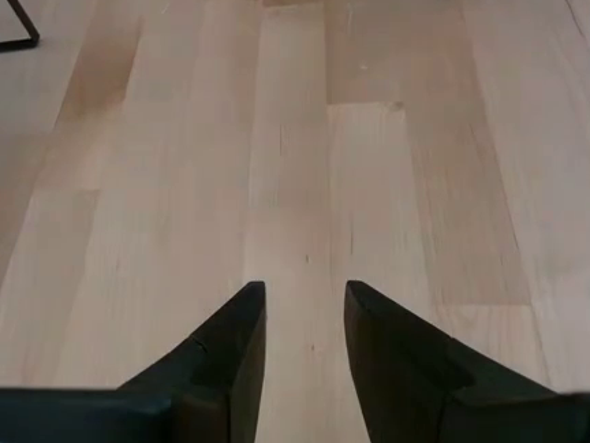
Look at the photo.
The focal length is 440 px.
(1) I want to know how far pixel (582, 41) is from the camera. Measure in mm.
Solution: The depth is 294 millimeters.
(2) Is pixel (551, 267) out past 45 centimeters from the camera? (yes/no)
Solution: No
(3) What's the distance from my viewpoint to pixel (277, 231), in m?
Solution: Approximately 0.24 meters.
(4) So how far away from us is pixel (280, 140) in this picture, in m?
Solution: About 0.27 meters from the camera.
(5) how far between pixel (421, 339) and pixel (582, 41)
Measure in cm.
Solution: Around 30 centimeters.
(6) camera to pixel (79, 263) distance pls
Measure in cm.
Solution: Pixel (79, 263) sits about 24 centimeters away.
